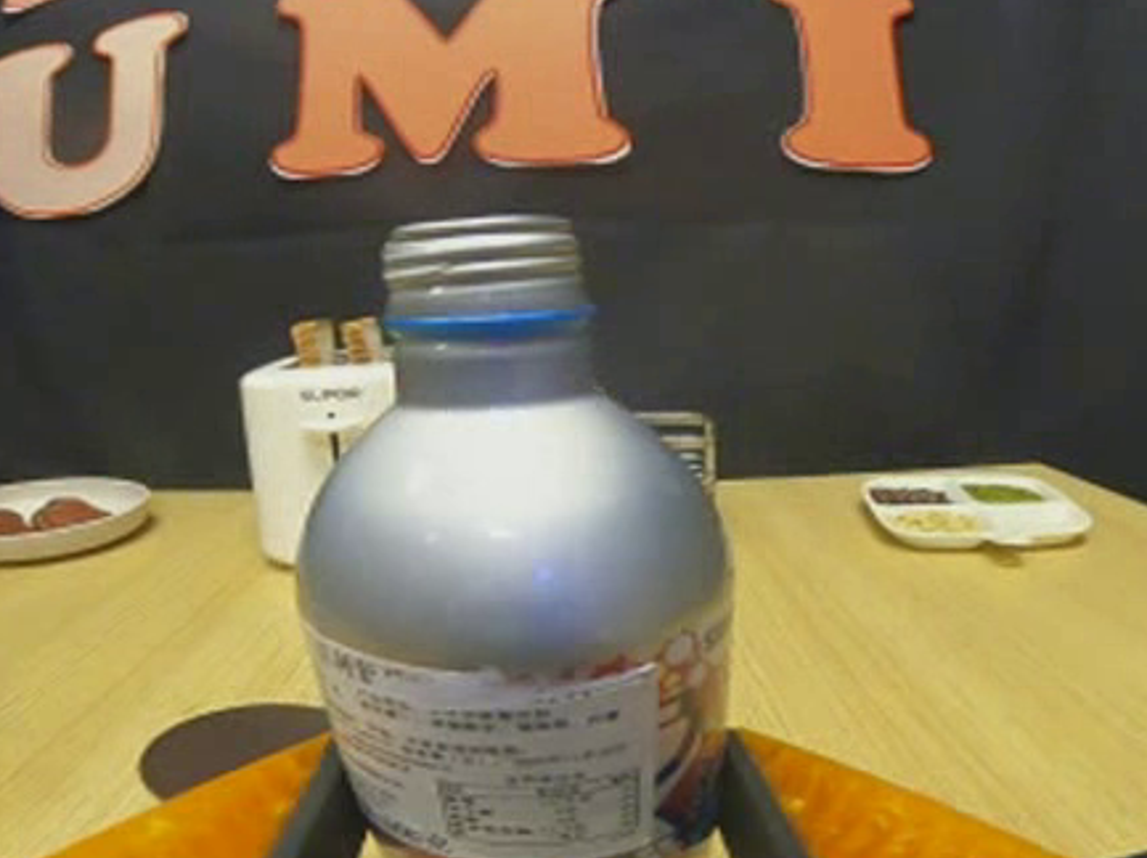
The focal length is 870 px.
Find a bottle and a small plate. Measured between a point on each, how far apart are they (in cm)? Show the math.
Bottle: pixel (520, 591), depth: about 10.3 cm
Small plate: pixel (35, 546), depth: about 55.7 cm
Offset in the image plane: about 35.6 cm
Depth offset = 55.7 - 10.3 = 45.4 cm
Straight-line distance = sqrt(offset in the image plane^2 + depth offset^2) = sqrt(35.6^2 + 45.4^2) = 57.7 cm
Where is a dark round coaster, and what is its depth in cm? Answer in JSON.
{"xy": [226, 737], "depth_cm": 31.5}
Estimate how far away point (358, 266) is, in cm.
90.5
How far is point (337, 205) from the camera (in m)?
0.892
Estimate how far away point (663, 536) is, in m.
0.111
